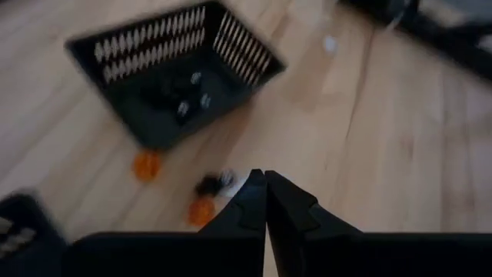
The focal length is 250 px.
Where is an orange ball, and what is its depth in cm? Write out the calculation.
Pixel: (146, 162)
Edges: (133, 166), (160, 166)
Apparent size = 160 - 133 = 27 px
True size ~ 2.3 cm
Distance = focal length * true size / apparent size = 250 * 2.3 / 27 = 21.3 cm
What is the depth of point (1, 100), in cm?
21.2
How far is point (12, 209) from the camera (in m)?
0.137
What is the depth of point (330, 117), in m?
0.309
